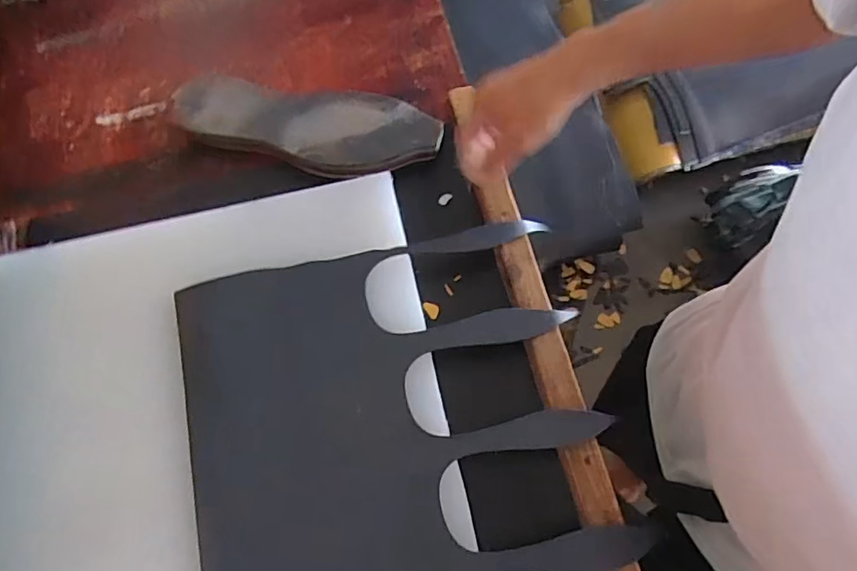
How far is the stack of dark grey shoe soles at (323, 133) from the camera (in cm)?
65.0
